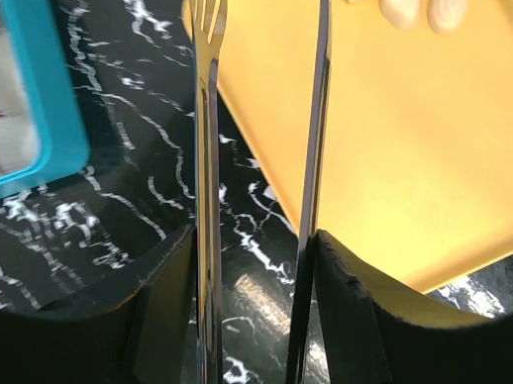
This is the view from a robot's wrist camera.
gripper tip distance to the tray seen at [450, 161]	211 mm
the blue box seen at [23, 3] left/right of gripper	left
jaw tips to the blue box forward along the gripper's axis	238 mm
